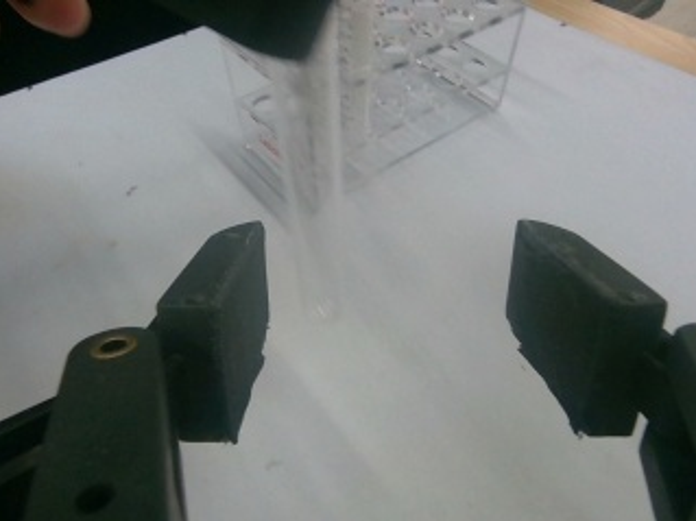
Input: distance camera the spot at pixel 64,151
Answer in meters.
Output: I'd estimate 0.303 meters.
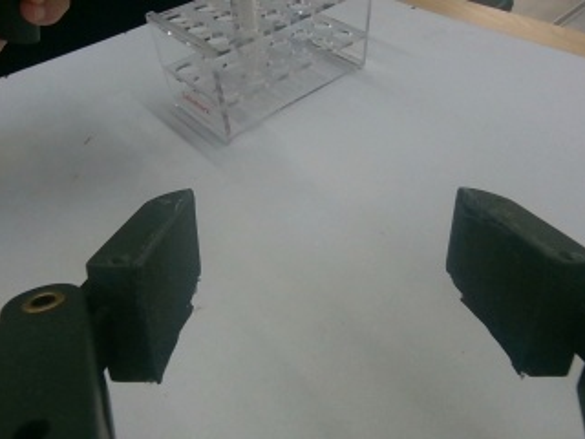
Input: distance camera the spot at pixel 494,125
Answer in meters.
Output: I'd estimate 0.297 meters.
